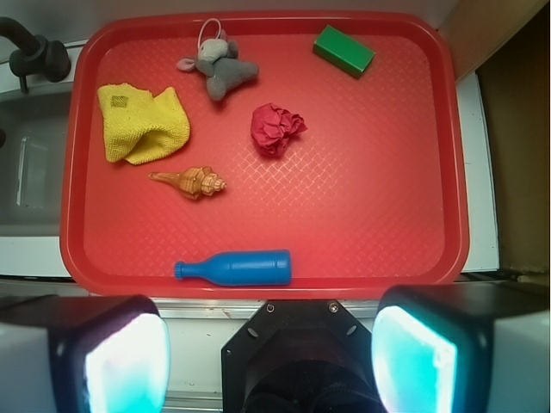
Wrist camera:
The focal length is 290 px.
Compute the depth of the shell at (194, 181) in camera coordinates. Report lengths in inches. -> approximately 10.6 in
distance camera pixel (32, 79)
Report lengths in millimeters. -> approximately 321 mm
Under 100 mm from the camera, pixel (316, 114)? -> no
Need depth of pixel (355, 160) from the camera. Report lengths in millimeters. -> approximately 296 mm
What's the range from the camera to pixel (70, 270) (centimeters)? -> approximately 28.0 cm
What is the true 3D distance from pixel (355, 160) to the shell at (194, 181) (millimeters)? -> approximately 166 mm
